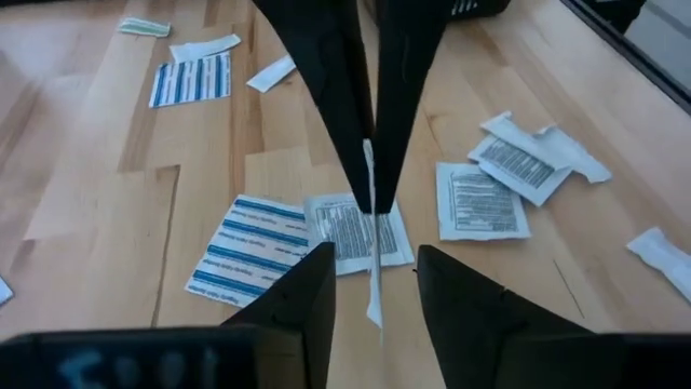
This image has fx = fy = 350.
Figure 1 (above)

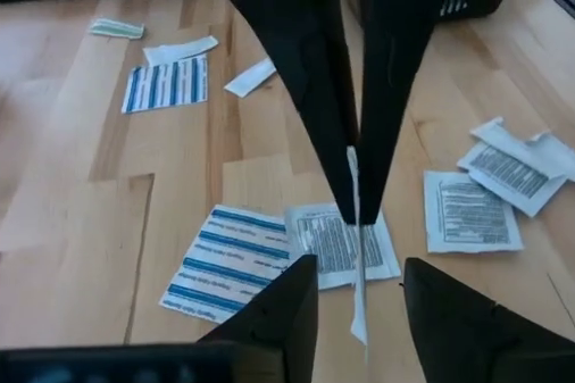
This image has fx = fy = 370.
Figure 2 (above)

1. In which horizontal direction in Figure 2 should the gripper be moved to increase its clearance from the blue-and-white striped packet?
right
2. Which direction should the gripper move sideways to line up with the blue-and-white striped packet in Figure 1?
left
